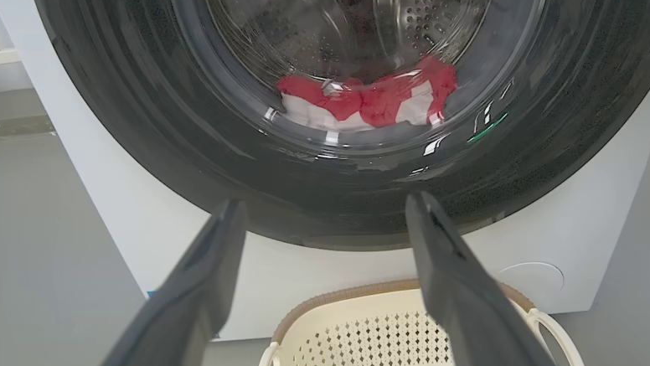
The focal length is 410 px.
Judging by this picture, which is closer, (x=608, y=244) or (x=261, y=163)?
(x=261, y=163)

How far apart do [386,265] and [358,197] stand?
0.131 meters

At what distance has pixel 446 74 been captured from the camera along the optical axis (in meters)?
0.376

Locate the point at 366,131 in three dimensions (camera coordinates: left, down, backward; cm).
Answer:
(-4.0, -4.9, -39.7)

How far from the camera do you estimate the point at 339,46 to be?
379 mm

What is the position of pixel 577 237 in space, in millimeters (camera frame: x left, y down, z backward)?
(-277, 60, -447)

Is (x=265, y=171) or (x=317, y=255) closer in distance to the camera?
(x=265, y=171)

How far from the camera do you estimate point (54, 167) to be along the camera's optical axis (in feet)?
3.172

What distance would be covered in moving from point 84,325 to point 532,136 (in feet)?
2.139

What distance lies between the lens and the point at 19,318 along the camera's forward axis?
651 mm

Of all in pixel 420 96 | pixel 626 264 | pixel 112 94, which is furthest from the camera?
pixel 626 264

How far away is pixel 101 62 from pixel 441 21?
11.03 inches

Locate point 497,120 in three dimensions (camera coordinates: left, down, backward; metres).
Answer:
(-0.145, -0.052, -0.337)

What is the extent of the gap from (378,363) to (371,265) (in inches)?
5.07

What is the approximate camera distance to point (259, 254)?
46.2cm

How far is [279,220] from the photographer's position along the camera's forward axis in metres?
0.385

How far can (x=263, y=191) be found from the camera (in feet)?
1.224

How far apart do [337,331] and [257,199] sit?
19.8 centimetres

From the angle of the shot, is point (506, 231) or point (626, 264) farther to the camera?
point (626, 264)

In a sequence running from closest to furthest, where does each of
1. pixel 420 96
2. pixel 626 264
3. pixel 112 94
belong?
pixel 112 94 → pixel 420 96 → pixel 626 264

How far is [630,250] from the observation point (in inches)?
23.81

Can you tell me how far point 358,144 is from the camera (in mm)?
400

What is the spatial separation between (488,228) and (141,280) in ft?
1.280
